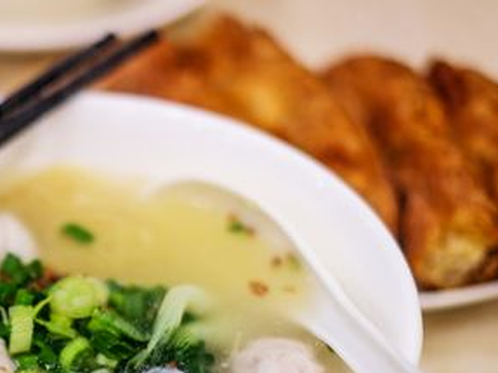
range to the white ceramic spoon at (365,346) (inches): 15.2
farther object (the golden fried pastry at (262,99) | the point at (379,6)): point at (379,6)
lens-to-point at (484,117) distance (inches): 20.8
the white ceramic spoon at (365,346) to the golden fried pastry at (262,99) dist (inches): 6.3
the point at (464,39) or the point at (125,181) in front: point at (125,181)
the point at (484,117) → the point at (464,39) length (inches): 6.1
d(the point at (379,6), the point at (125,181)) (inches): 10.5
